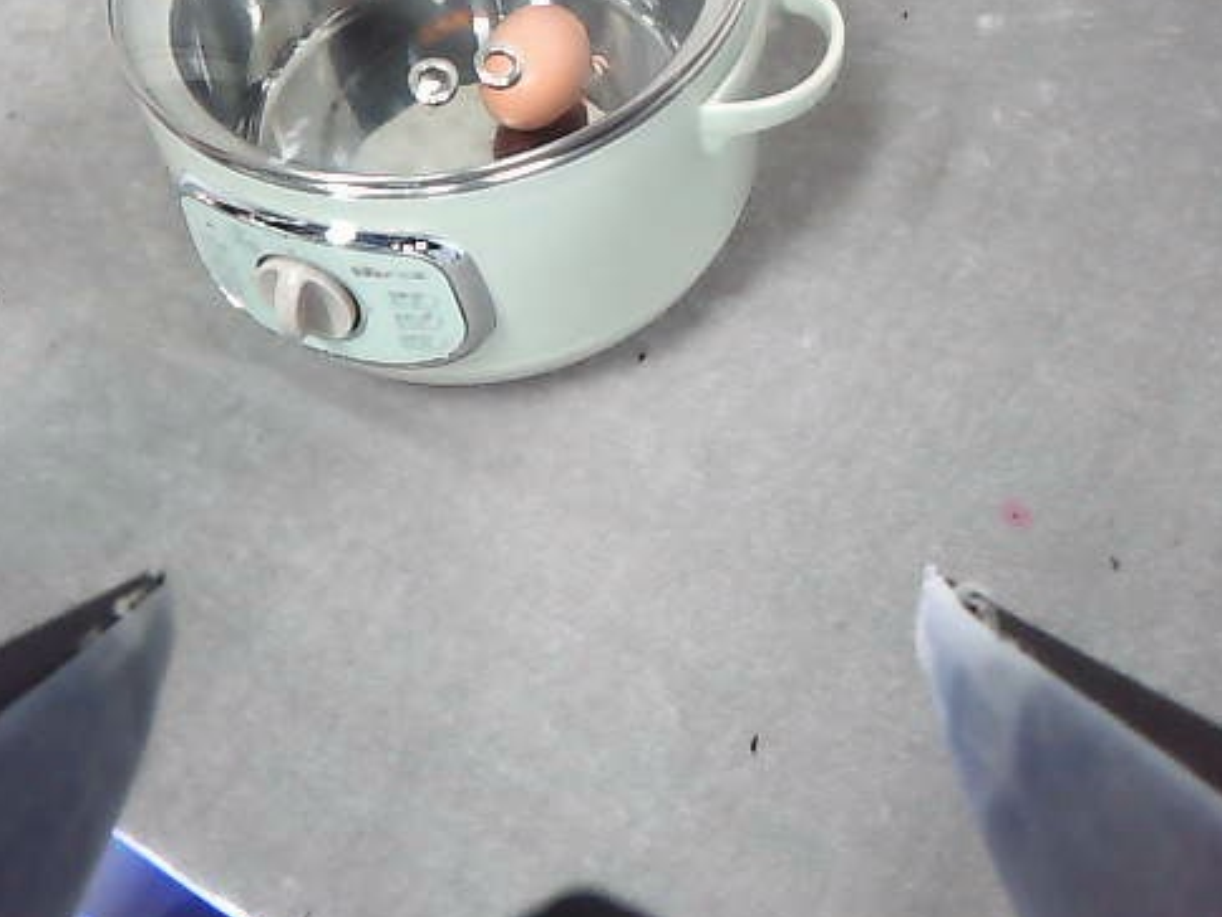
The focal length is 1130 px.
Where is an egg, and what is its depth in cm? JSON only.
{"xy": [532, 66], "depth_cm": 42.7}
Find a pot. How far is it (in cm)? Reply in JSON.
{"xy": [575, 263], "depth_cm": 40.2}
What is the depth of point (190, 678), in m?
0.42
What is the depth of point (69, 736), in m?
0.10
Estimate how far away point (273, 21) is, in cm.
47.5
